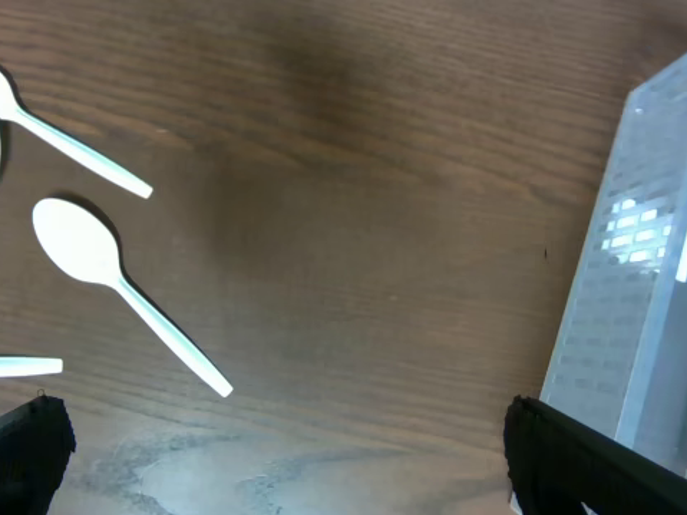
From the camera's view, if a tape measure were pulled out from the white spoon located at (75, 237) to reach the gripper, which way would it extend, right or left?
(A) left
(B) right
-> (B)
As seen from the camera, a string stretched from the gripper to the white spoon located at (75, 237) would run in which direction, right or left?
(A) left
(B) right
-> (A)
